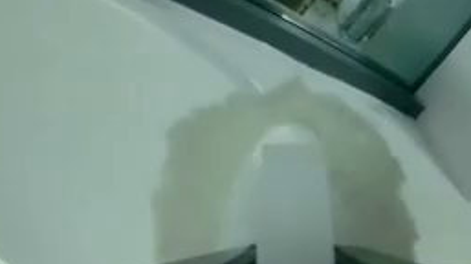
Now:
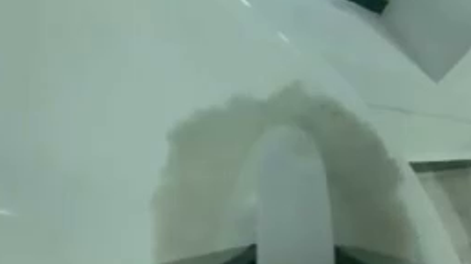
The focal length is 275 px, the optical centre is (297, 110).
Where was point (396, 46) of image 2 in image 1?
[429, 158]
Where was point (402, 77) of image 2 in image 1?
[433, 196]
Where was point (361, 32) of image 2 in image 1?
[396, 141]
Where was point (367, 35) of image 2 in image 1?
[402, 145]
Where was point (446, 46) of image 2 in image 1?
out of view
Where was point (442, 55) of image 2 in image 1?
out of view
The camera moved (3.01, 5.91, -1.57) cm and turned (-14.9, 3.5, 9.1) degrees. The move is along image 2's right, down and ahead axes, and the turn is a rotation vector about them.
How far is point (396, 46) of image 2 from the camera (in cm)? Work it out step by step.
In image 1: (429, 158)
Lens distortion: too large to triangulate
Estimated depth ≈ 63.5 cm
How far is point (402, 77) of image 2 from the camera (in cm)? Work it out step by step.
In image 1: (433, 196)
Lens distortion: too large to triangulate
Estimated depth ≈ 53.3 cm
